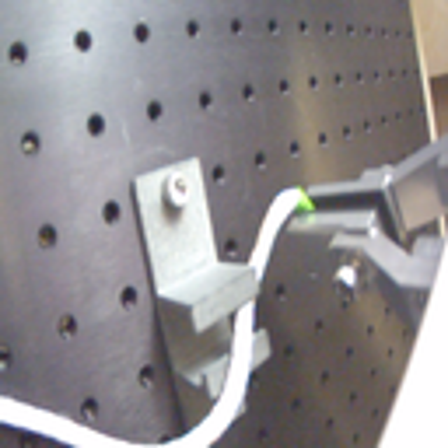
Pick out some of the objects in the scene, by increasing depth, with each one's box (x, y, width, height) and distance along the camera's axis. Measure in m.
1. metal bracket: [133, 158, 137, 269], 0.123 m
2. silver screw: [164, 172, 25, 38], 0.138 m

